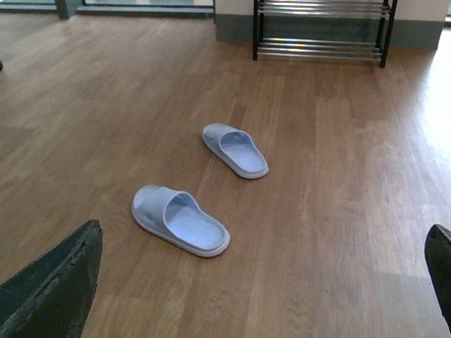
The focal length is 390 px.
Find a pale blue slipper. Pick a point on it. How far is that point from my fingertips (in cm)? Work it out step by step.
Where the fingertips would meet: pixel (263, 234), depth ≈ 10.0 cm
Pale blue slipper: pixel (168, 213), depth ≈ 80.4 cm
Ahead = object depth - fingertip depth = 80.4 - 10.0 = 70.4 cm
Right of the fingertips ≈ -14.1 cm
Down from the fingertips ≈ 11.4 cm
Straight-line distance = √(ahead² + right² + down²) = √(70.4² + (-14.1)² + 11.4²) = 72.7 cm
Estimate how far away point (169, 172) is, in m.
0.978
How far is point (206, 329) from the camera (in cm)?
63.2
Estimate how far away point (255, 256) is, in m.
0.758
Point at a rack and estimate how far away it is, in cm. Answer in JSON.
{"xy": [381, 12], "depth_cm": 156.9}
